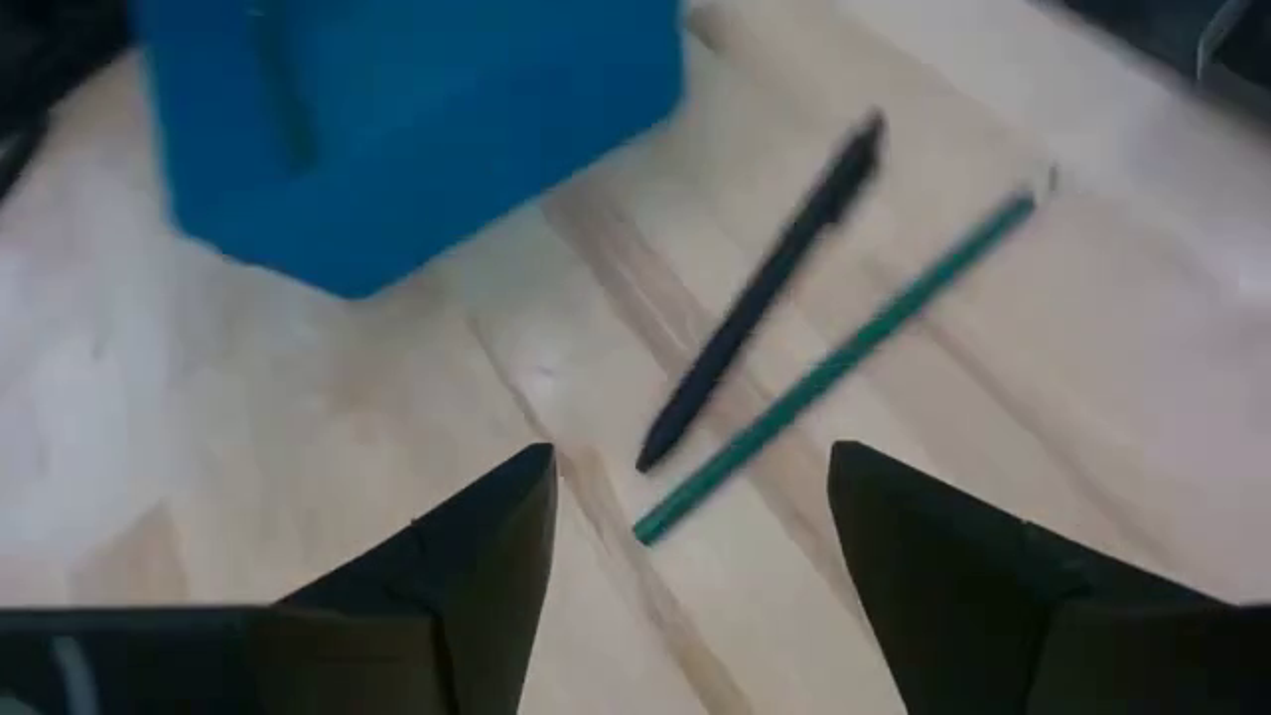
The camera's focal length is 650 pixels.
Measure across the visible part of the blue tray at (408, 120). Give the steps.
Physical size ≈ 15.4 cm
Opposite edges: (163, 148), (614, 148)
Apparent size = 614 - 163 = 451 px
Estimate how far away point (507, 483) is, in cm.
8.8
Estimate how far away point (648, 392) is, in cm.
20.3
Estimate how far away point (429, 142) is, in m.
0.200
